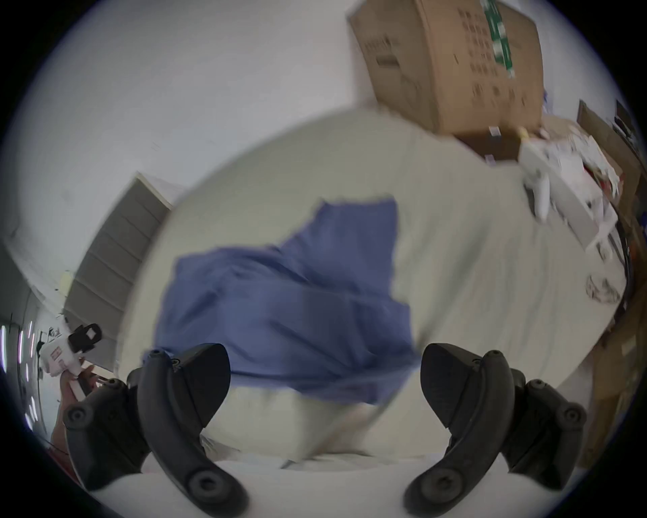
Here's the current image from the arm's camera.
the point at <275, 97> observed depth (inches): 28
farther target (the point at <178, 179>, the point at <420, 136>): point at <178, 179>
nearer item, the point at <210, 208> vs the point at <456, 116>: point at <456, 116>
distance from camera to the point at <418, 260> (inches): 10
